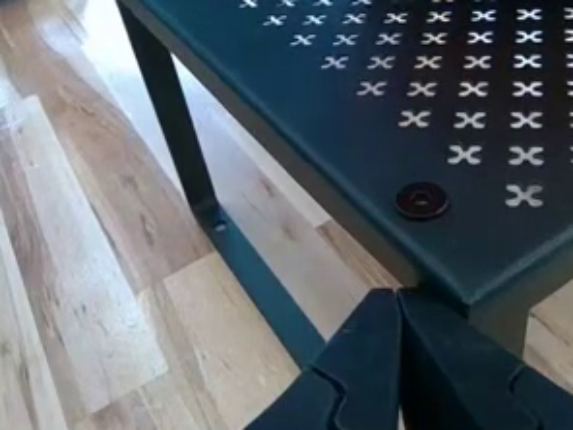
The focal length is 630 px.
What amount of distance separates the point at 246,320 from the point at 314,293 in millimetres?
31

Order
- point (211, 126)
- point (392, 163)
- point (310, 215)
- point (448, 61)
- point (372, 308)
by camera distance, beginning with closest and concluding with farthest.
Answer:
point (372, 308) < point (392, 163) < point (448, 61) < point (310, 215) < point (211, 126)

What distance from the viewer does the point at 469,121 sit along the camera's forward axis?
12.5cm

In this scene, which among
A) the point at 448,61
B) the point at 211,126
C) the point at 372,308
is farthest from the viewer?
the point at 211,126

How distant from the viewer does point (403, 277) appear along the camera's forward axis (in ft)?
0.359

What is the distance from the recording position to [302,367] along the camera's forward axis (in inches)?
9.69

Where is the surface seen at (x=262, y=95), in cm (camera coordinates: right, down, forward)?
(-0.5, -2.8, 14.7)

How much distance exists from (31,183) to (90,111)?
72 millimetres

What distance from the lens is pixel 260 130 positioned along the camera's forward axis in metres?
0.147

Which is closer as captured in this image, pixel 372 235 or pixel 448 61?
pixel 372 235

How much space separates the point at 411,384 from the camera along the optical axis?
87 millimetres

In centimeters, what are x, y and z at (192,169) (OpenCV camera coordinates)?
(-4.5, -2.2, 31.2)

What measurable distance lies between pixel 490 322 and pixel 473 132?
1.64 inches

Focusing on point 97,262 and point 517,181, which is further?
point 97,262

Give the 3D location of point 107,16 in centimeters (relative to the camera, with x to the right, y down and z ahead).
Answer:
(-14.8, -16.6, 53.8)

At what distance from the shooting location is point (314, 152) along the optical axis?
5.03 inches

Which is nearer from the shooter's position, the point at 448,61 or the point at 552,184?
the point at 552,184

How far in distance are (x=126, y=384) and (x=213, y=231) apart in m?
0.085

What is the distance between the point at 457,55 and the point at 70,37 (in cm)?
44.3

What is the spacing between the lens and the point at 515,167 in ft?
0.368

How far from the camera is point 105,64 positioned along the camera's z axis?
473mm

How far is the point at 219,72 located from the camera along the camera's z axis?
0.527 ft

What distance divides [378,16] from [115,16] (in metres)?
0.423
